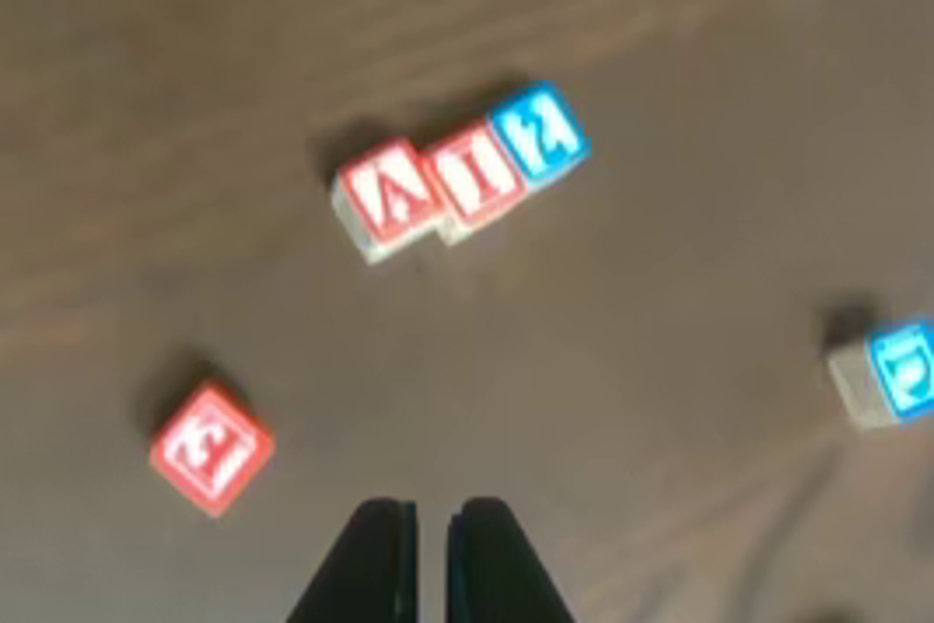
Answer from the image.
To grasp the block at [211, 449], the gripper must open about 3.2 cm.
